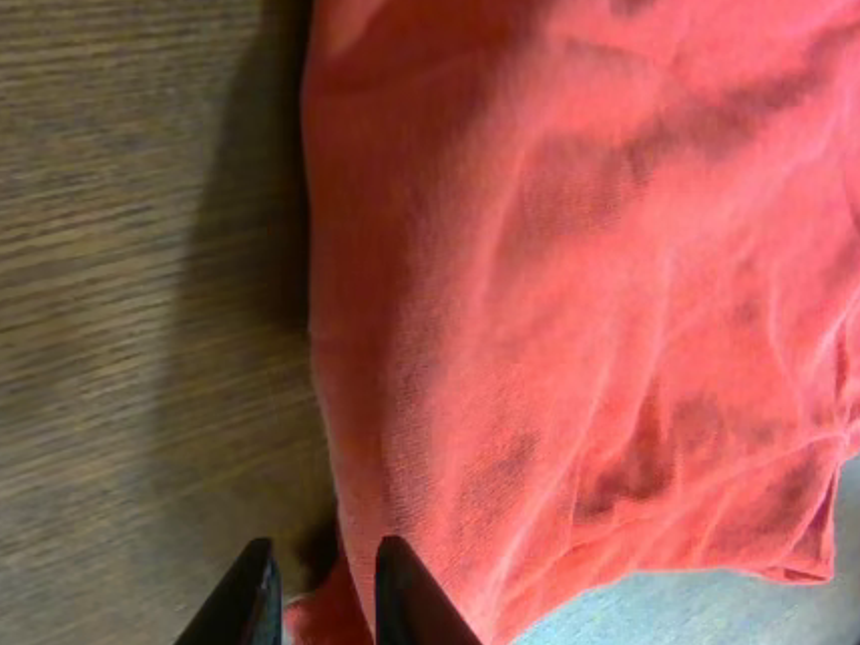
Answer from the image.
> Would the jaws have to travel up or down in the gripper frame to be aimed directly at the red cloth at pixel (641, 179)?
Up
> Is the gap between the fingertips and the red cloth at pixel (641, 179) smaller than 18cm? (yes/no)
Yes
